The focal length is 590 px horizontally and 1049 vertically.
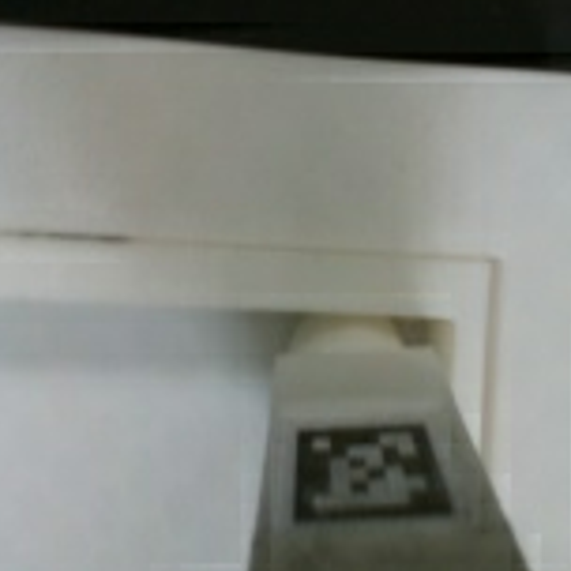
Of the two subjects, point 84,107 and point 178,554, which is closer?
point 84,107

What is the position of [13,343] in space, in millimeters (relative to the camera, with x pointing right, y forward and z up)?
(-63, 144, -8)

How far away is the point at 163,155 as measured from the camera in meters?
0.11

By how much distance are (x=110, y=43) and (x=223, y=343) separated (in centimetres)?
4.9

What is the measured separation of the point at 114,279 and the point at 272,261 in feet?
0.10

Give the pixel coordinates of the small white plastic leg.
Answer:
(370, 467)

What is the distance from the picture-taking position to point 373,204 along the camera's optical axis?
0.368 ft

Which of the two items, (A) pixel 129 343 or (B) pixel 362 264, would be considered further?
(A) pixel 129 343

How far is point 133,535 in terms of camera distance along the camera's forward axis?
0.15m

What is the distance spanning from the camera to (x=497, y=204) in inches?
4.41

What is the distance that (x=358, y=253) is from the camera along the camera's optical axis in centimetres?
11.3

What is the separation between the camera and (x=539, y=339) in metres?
0.12

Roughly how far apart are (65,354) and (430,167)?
8.8 centimetres

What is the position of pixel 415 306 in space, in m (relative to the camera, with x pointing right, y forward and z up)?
(0.025, 0.114, -0.002)

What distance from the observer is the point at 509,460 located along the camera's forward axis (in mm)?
118

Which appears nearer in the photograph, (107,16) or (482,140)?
(482,140)

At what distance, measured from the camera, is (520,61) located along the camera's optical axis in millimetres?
136

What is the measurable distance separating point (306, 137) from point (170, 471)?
63 mm
